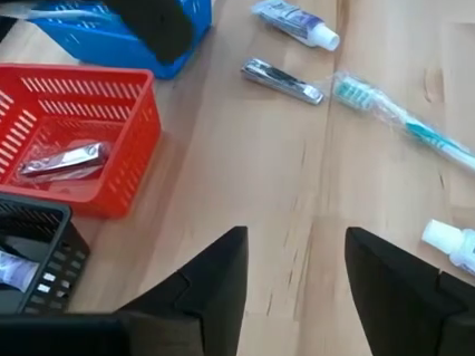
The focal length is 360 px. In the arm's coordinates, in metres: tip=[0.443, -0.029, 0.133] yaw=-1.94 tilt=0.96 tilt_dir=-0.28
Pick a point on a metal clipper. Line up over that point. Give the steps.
Metal clipper: at (64, 160)
Spot straight below the gripper: (310, 338)
Error right in the image ~ -0.195 m
Error up in the image ~ 0.139 m
Image right, in the arm's axes = (cos(yaw), sin(yaw)) = (cos(-1.94), sin(-1.94)) = (-0.361, -0.933)
Image up, in the arm's axes = (-sin(yaw), cos(yaw)) = (0.933, -0.361)
Move = error right * image right + error up * image up = -0.195 * (-0.361, -0.933) + 0.139 * (0.933, -0.361) = (0.200, 0.132) m
New position = tip + move = (0.443, -0.029) + (0.200, 0.132) = (0.643, 0.103) m
Distance to move = sqrt(0.200**2 + 0.132**2) = 0.240 m
Lined up already (within 0.02 m)? 0.240 >= 0.02, so no
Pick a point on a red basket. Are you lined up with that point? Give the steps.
Red basket: at (41, 125)
Spot straight below the gripper: (310, 338)
Error right in the image ~ -0.235 m
Error up in the image ~ 0.185 m
Image right, in the arm's axes = (cos(yaw), sin(yaw)) = (cos(-1.94), sin(-1.94)) = (-0.361, -0.933)
Image up, in the arm's axes = (-sin(yaw), cos(yaw)) = (0.933, -0.361)
Move = error right * image right + error up * image up = -0.235 * (-0.361, -0.933) + 0.185 * (0.933, -0.361) = (0.257, 0.152) m
New position = tip + move = (0.443, -0.029) + (0.257, 0.152) = (0.700, 0.123) m
Distance to move = sqrt(0.257**2 + 0.152**2) = 0.299 m
Lined up (within 0.02 m)? 0.299 >= 0.02, so no
